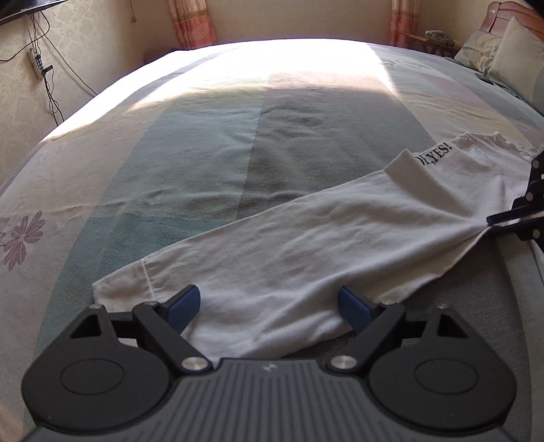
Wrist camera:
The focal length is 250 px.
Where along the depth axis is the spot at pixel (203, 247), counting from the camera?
About 19 cm

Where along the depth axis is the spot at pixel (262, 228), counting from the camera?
About 19 cm

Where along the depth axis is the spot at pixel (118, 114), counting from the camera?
About 43 cm

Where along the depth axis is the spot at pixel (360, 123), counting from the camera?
About 30 cm

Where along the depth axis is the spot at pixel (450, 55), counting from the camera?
About 112 cm

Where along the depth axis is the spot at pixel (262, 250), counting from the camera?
About 18 cm

